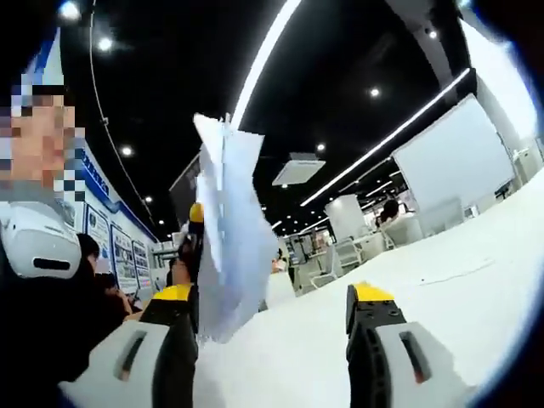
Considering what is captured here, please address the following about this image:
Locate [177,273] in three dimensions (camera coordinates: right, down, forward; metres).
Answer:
(-0.167, 0.117, 0.267)

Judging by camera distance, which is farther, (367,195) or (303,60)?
(367,195)

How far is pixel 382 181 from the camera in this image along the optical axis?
4.971m

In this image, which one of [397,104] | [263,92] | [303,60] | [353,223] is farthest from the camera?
[353,223]

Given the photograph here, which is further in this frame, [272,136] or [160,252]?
[160,252]

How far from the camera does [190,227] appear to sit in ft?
0.813

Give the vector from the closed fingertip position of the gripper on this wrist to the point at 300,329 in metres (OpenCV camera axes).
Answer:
(0.059, 0.252, 0.240)

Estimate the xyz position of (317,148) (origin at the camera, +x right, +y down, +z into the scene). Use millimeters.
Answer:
(957, -1242, 3593)

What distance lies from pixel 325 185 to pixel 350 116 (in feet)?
8.016

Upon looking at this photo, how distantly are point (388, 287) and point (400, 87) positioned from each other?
11.665ft

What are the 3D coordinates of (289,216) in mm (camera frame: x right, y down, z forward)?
(514, 296, 5428)

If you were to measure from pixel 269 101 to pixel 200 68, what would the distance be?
1115mm

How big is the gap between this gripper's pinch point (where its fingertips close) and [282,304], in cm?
64.5

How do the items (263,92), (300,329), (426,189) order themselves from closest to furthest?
1. (300,329)
2. (426,189)
3. (263,92)

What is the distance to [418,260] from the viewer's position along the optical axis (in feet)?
1.576

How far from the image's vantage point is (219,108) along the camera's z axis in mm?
2154

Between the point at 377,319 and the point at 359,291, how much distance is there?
29 mm

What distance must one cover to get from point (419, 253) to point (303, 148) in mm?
3276

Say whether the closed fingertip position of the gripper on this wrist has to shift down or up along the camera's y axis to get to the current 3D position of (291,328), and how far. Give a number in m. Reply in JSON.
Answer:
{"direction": "down", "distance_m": 0.265}

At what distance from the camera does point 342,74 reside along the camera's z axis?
6.345 ft

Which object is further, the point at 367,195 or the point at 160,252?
the point at 367,195

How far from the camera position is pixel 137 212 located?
3187mm

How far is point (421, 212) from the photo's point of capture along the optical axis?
83.7 centimetres

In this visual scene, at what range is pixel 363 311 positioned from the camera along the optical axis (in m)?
0.070

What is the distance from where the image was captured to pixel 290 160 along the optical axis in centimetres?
327.0

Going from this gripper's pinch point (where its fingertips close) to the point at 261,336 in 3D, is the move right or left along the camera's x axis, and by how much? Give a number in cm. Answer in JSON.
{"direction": "left", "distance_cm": 4.1}

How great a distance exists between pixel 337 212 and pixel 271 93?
13.914 ft
